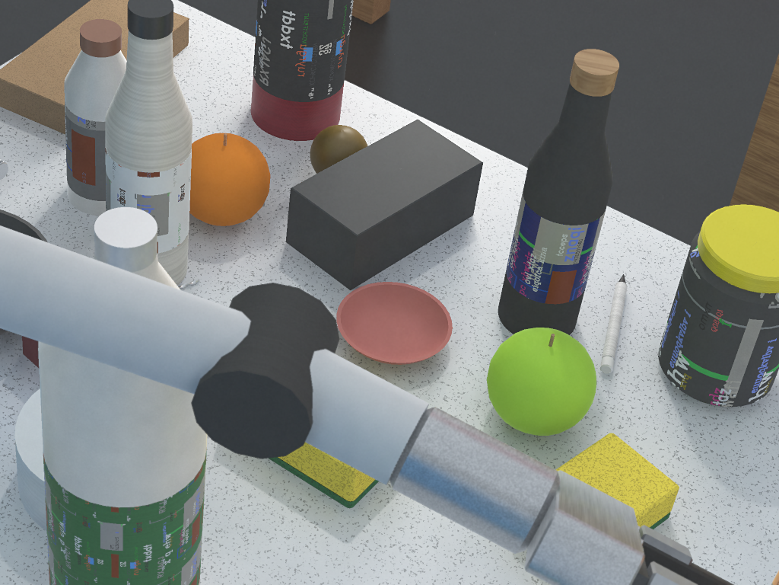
Question: What's the depth of the jar at (726, 310) in this frame?
1) 63.2 inches
2) 44.1 inches
3) 90.4 inches
Answer: 2) 44.1 inches

Question: What's the depth of the bottle at (90, 112) in this frame?
1) 47.2 inches
2) 12.8 inches
3) 6.7 inches
4) 24.6 inches
Answer: 1) 47.2 inches

Question: What's the depth of the box at (383, 202) in this frame?
1) 91.7 inches
2) 25.4 inches
3) 48.3 inches
4) 13.4 inches
Answer: 3) 48.3 inches

Question: What's the depth of point (389, 340) in this frame?
1) 24.3 inches
2) 47.0 inches
Answer: 2) 47.0 inches

Question: What's the depth of point (154, 66) in this frame?
1) 42.8 inches
2) 94.1 inches
Answer: 1) 42.8 inches

Question: What's the depth of point (374, 250) in this frame?
1) 28.8 inches
2) 48.3 inches
Answer: 2) 48.3 inches

